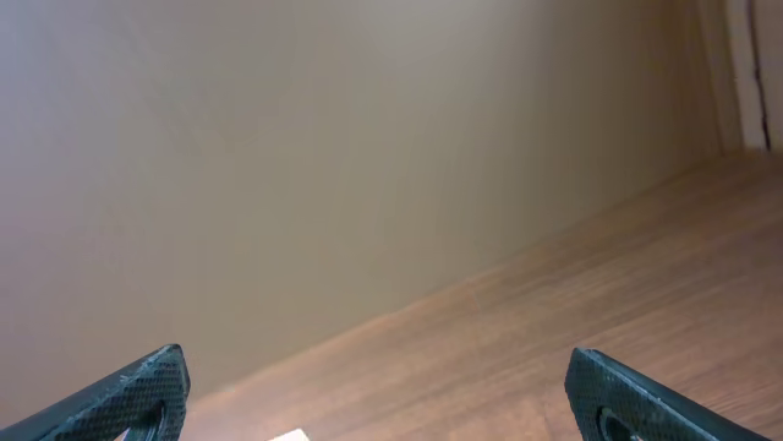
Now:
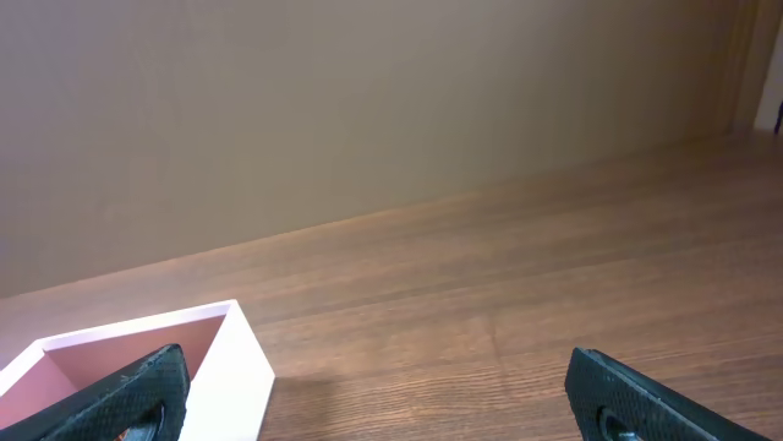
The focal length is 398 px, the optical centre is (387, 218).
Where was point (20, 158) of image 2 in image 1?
[91, 323]
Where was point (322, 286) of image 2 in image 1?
[375, 390]
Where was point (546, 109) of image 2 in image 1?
[543, 176]
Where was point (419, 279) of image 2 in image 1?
[464, 368]
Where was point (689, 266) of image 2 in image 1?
[717, 307]
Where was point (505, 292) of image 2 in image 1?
[548, 366]
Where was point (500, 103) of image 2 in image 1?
[500, 180]
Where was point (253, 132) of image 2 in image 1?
[286, 256]
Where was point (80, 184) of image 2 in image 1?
[142, 334]
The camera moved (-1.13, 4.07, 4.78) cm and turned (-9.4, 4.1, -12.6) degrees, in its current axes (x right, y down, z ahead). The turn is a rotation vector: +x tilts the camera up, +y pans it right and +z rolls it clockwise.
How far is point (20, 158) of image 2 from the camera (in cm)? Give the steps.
Match in image 1: (91, 323)
Lens distortion: small
Without the rotation = (91, 323) rotated by (9.4, -4.1, 12.6) degrees = (40, 188)
Shift in y = 188 − 158 = 30 px
Pixels from centre = 188 − 218 = -30 px
Depth = (focal length × move down − pixels from centre × move ahead) ÷ shift = (398 × 4.07 − (-30) × 4.78) ÷ 30 = (1619.86 − (-143.4)) ÷ 30 = 1763.26 ÷ 30 = 58.8 cm
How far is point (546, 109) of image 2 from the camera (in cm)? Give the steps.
Match in image 1: (543, 176)
Lens distortion: small
Without the rotation = (543, 176) rotated by (9.4, -4.1, 12.6) degrees = (527, 143)
Shift in y = 143 − 109 = 34 px
Pixels from centre = 143 − 218 = -75 px
Depth = (focal length × move down − pixels from centre × move ahead) ÷ shift = (398 × 4.07 − (-75) × 4.78) ÷ 34 = (1619.86 − (-358.5)) ÷ 34 = 1978.36 ÷ 34 = 58.2 cm
